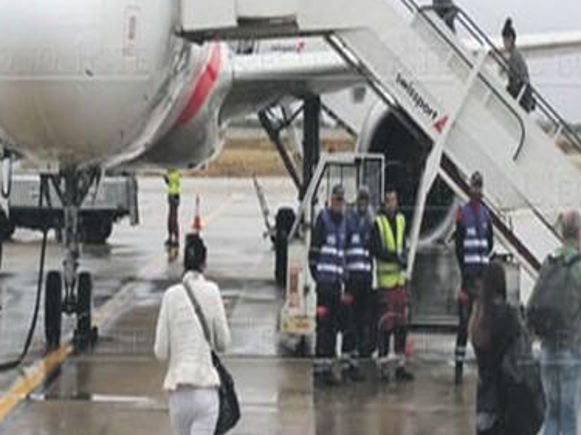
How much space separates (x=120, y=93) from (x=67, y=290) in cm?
257

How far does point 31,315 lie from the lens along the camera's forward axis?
17.3 metres

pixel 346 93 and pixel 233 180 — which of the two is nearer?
pixel 346 93

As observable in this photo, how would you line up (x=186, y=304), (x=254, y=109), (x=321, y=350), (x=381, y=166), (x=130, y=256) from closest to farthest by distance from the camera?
(x=186, y=304) → (x=321, y=350) → (x=381, y=166) → (x=254, y=109) → (x=130, y=256)

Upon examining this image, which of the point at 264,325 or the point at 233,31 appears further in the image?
the point at 264,325

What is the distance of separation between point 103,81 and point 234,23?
1850mm

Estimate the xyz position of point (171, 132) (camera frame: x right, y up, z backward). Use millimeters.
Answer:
(-1359, 972, -17553)

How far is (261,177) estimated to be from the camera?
69.1m

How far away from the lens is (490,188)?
13.7 m

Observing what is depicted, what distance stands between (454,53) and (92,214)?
46.6 ft

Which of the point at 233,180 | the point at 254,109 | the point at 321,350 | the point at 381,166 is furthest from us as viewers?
the point at 233,180

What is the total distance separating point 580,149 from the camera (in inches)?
549

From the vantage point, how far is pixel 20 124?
39.3ft

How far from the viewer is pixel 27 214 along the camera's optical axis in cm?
2669

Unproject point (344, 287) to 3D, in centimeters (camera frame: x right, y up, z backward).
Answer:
(45, -58, -1290)

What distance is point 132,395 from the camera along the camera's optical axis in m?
11.9

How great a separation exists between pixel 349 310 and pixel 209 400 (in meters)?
5.53

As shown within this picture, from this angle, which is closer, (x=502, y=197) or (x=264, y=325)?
(x=502, y=197)

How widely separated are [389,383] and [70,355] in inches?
117

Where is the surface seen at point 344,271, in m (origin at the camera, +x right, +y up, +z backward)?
(0.44, -0.44, -12.77)

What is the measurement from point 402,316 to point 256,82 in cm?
633

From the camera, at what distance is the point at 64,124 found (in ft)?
39.2

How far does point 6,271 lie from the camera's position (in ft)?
75.7
